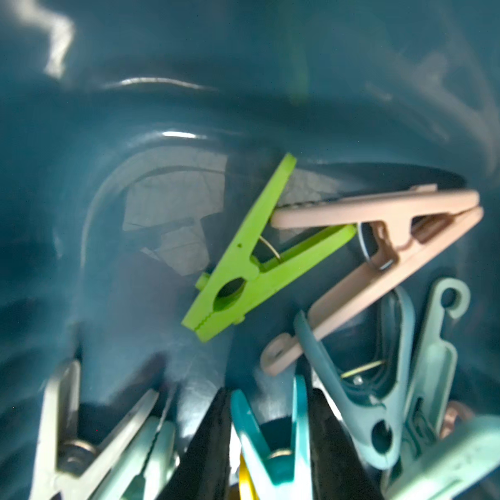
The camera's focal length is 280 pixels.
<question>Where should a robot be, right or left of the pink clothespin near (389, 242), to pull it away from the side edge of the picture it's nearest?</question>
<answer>Left.</answer>
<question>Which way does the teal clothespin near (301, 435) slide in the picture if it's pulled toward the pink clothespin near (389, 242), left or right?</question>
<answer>Right.</answer>
